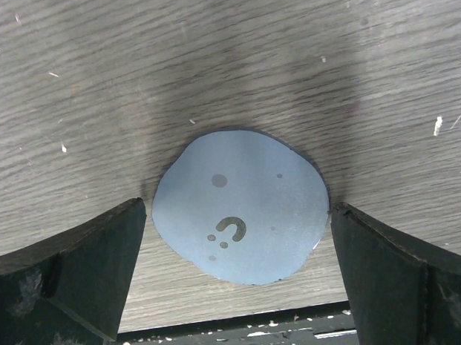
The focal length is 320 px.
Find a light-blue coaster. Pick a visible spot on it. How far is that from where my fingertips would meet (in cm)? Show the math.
Where the fingertips would meet: at (236, 209), depth ≈ 14.9 cm
Light-blue coaster: at (239, 211), depth ≈ 15.4 cm
Forward = object depth − fingertip depth = 15.4 − 14.9 = 0.5 cm
Right of the fingertips ≈ 0.1 cm
Down from the fingertips ≈ 0.1 cm
Straight-line distance = √(forward² + right² + down²) = √(0.5² + 0.1² + 0.1²) = 0.5 cm
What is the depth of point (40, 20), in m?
0.117
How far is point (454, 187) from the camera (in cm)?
14.1
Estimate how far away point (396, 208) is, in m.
0.148
